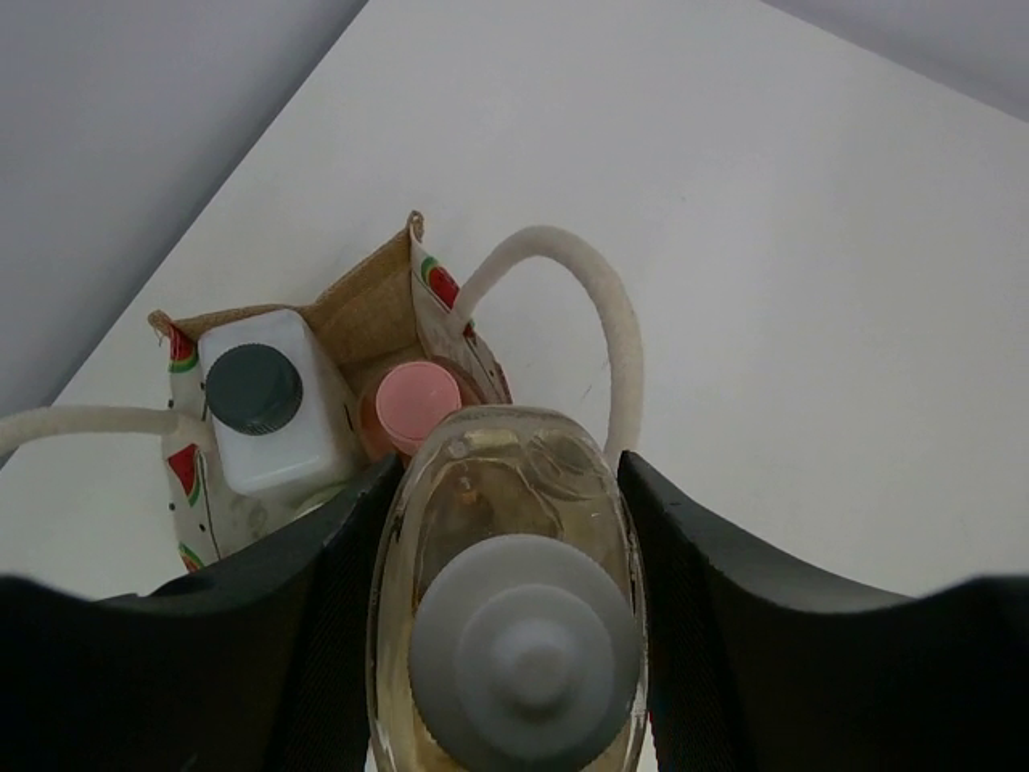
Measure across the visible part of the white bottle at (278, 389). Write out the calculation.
Physical size ≈ 8.1 cm
Opposite edges: (261, 314), (304, 499)
Apparent size = √((304 − 261)² + (499 − 314)²) = 190 px
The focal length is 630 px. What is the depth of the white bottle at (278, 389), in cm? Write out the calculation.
Distance = focal length × physical size / apparent size = 630 × 8.1 / 190 = 26.9 cm
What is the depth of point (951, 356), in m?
0.475
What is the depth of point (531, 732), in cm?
8.0
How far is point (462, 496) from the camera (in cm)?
11.7
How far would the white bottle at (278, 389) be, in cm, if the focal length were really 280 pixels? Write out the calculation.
Distance = focal length × physical size / apparent size = 280 × 8.1 / 190 = 11.9 cm
